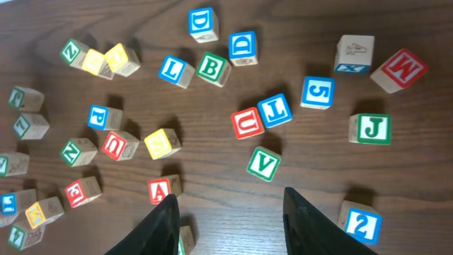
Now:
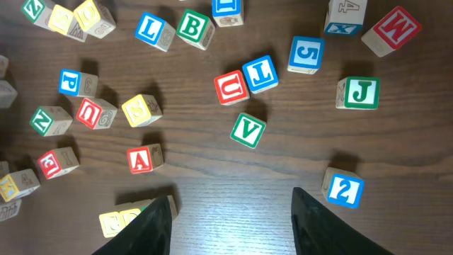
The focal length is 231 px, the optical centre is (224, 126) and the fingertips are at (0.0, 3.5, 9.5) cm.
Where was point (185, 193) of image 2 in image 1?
[202, 224]
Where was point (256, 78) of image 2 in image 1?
[271, 114]
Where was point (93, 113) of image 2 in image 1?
[118, 146]
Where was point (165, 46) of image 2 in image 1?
[186, 84]
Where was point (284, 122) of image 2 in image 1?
[299, 155]
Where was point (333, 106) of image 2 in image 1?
[346, 140]
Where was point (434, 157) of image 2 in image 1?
out of view
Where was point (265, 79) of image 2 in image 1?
[279, 116]
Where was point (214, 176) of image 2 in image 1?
[230, 207]
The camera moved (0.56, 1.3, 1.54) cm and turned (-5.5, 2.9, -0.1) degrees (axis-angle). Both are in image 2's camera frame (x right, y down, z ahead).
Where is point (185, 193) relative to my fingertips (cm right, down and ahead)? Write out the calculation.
Match in image 1: (202, 224)
Lens distortion: small
Corrected for the turn = (202, 224) rotated by (5.5, -2.9, 0.1) degrees = (191, 199)
Disparity in x = 191 - 185 = 6 px, too small to triangulate
Estimated depth ~ 29.4 cm
Right of the camera = (x - centre x) * depth / focal length = (185 - 224) * 29.4 / 231 = -5.0 cm
Down from the camera = (y - centre y) * depth / focal length = (193 - 126) * 29.4 / 231 = 8.5 cm
Offset = (right, down, depth) - fingertips = (-5.0, 8.5, 29.4) - (0.0, 3.5, 9.5) = (-5.0, 5.0, 19.9) cm
Between the fingers? no
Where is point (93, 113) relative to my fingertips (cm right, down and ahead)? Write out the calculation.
Match in image 1: (118, 146)
Lens distortion: small
Corrected for the turn = (118, 146) rotated by (5.5, -2.9, 0.1) degrees = (104, 124)
Disparity in x = 104 - 93 = 11 px
Pixels from centre = 104 - 224 = -120 px
Depth = (focal length * move right - pixels from centre * move ahead) / disparity = (231 * 0.56 - (-120) * 1.54) / 11 = (129.36 - (-184.8)) / 11 = 314.16 / 11 = 28.6 cm
Right of the camera = (x - centre x) * depth / focal length = (93 - 224) * 28.6 / 231 = -16.2 cm
Down from the camera = (y - centre y) * depth / focal length = (113 - 126) * 28.6 / 231 = -1.6 cm
Offset = (right, down, depth) - fingertips = (-16.2, -1.6, 28.6) - (0.0, 3.5, 9.5) = (-16.2, -5.1, 19.1) cm
Between the fingers? no
